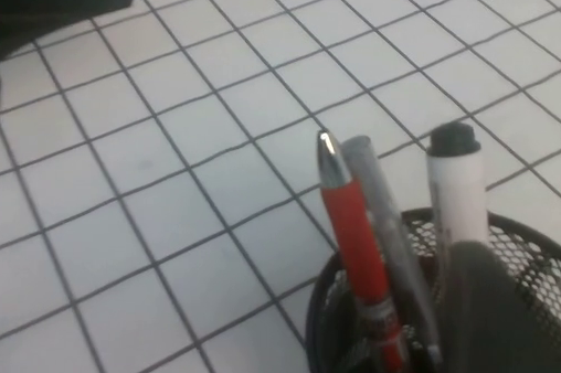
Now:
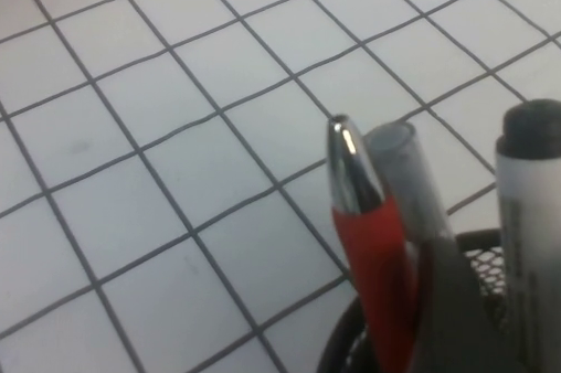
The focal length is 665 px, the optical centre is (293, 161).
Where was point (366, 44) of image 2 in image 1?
[371, 91]
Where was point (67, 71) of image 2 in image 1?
[136, 107]
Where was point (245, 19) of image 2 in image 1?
[276, 69]
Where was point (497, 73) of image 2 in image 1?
[475, 116]
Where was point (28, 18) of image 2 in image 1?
[106, 66]
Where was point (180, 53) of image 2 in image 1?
[223, 95]
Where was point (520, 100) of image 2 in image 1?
[492, 138]
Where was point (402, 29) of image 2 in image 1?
[401, 80]
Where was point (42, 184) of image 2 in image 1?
[115, 191]
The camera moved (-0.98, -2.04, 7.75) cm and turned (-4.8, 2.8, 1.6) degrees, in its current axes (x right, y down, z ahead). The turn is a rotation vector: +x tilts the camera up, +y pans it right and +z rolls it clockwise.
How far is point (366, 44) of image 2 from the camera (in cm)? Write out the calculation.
In image 1: (371, 91)
Lens distortion: small
With the camera's turn undone = (371, 91) rotated by (4.8, -2.8, -1.6) degrees = (336, 33)
Disparity in x = 336 - 366 = -30 px
Pixels from centre = 336 - 293 = 43 px
Depth = (focal length * move right - pixels from centre * move ahead) / disparity = (665 * (-0.98) - 43 * 7.75) / (-30) = (-651.7 - 333.25) / (-30) = -984.95 / (-30) = 32.8 cm
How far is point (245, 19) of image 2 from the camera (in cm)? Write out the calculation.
In image 1: (276, 69)
Lens distortion: small
With the camera's turn undone = (276, 69) rotated by (4.8, -2.8, -1.6) degrees = (239, 12)
Disparity in y = 12 - 19 = -7 px, too small to triangulate
Estimated depth: about 33.5 cm
